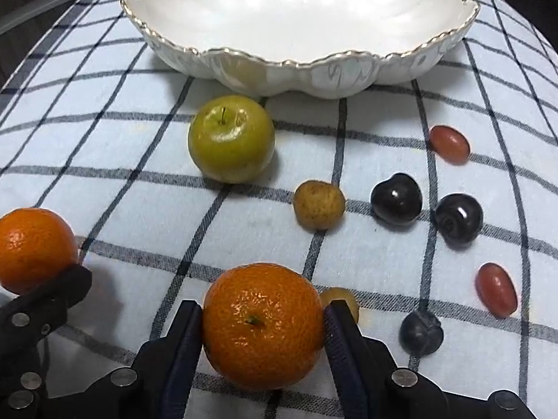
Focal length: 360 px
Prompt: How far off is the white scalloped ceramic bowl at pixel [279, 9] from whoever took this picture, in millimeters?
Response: 305 millimeters.

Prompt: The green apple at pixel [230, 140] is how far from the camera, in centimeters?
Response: 17.8 centimeters.

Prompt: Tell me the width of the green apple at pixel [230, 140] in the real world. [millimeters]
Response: 46 millimeters.

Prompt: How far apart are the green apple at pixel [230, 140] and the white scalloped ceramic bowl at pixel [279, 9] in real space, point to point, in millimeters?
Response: 206 millimeters.

